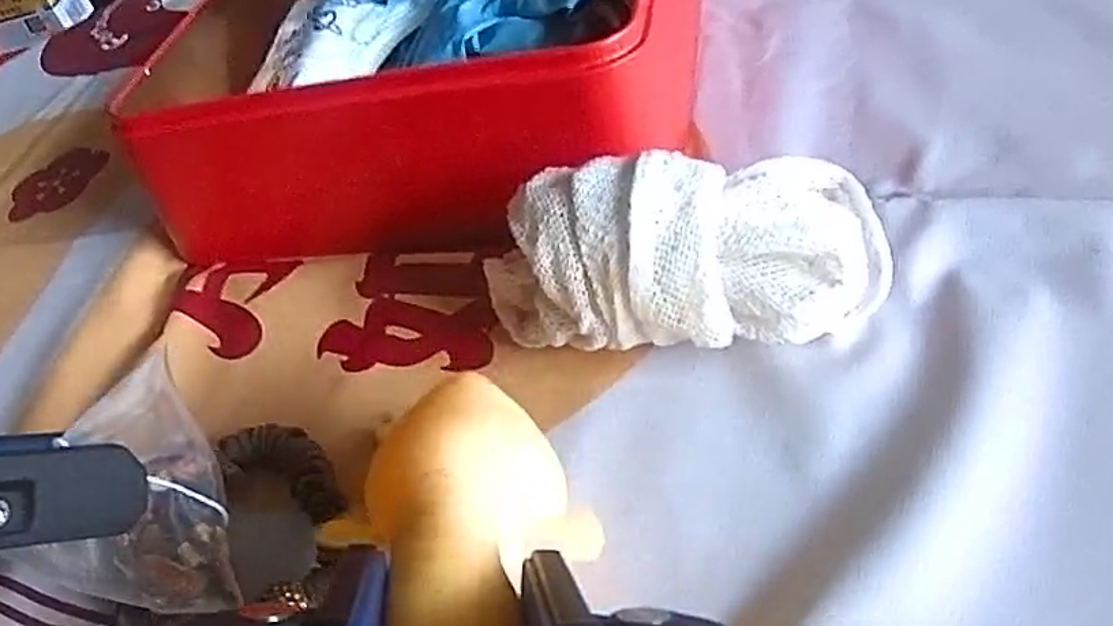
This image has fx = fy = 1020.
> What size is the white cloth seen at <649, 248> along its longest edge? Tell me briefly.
around 89 mm
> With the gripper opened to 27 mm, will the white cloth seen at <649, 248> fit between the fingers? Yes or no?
no
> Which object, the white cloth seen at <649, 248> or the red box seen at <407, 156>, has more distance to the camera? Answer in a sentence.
The red box sits farther back.
